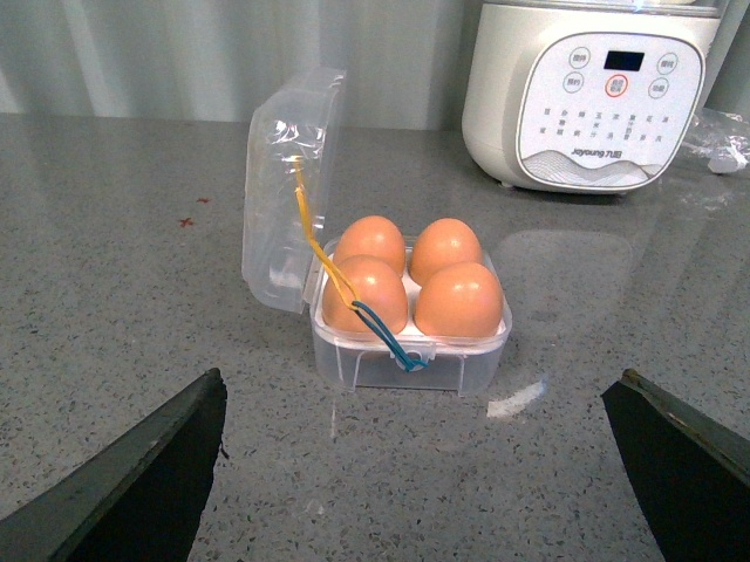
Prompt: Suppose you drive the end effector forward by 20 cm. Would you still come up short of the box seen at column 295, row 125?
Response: No.

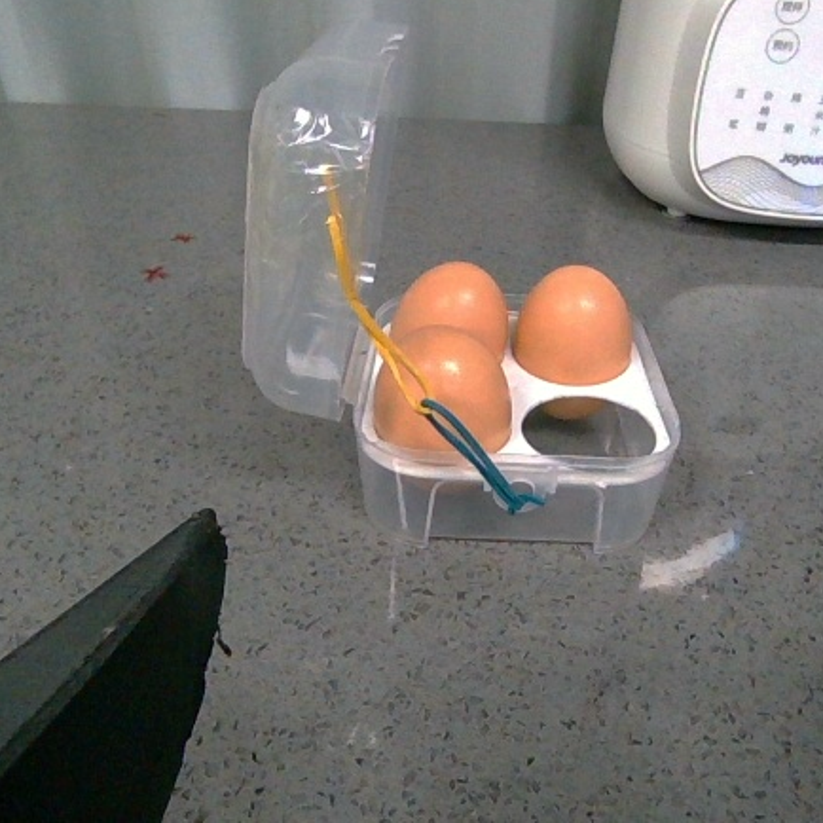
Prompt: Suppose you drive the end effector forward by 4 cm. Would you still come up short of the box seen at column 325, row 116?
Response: Yes.

